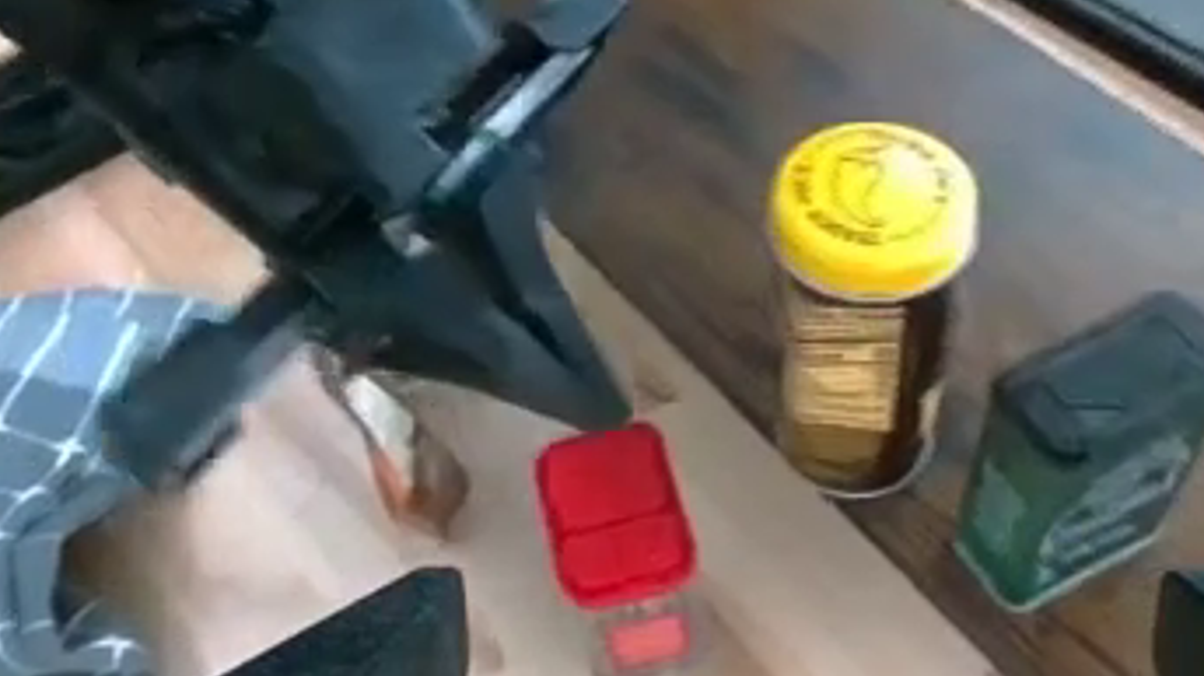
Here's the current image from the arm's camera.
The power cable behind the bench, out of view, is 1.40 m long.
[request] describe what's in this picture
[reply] A blurry close-up shows a black mechanical device above a red-lidded container, with a yellow-lidded jar, a dark green container and a checked cloth around it.
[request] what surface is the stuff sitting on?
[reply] The things are on wood-look surfaces, one light and one dark brown.
[request] Quick check: how far is the yellow-lid jar seen at 866,309 from the dark green tin seen at 1093,453? Measure in centimeters.
[reply] About 6.4 centimetres.
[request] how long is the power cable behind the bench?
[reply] The power cable is 1.40 m long.
[request] What's the biggest dimension of the dark green tin seen at 1093,453? Measure in centimeters.
[reply] About 9.7 centimetres.
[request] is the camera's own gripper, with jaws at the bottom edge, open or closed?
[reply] Open, jaws wide apart
